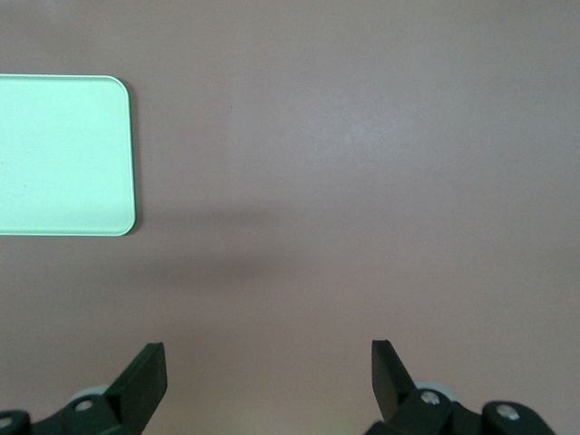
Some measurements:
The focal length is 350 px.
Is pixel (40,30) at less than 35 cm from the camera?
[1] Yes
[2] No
2
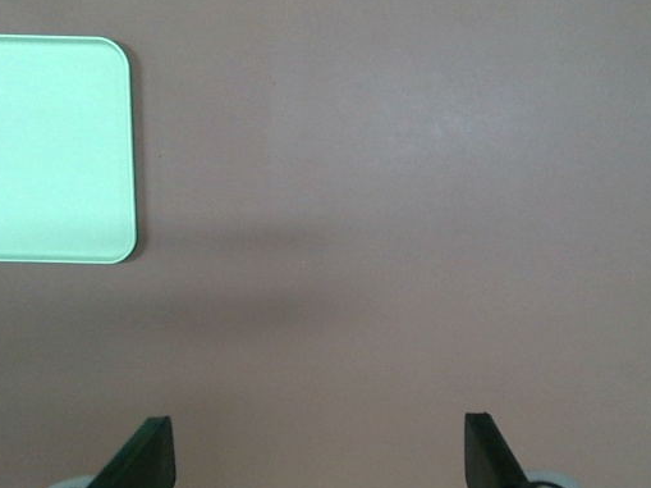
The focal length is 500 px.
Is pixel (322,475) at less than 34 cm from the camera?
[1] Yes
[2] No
2
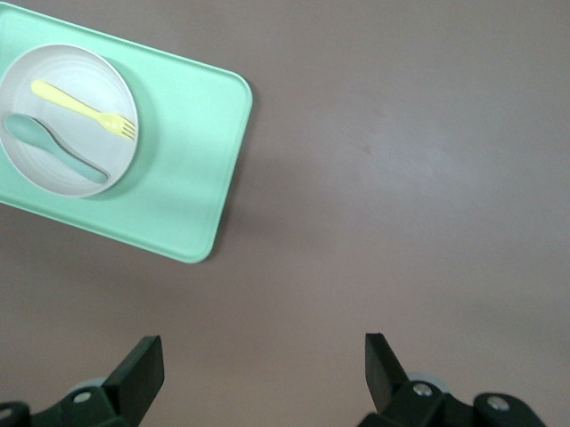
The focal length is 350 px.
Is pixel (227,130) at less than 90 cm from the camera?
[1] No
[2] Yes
2
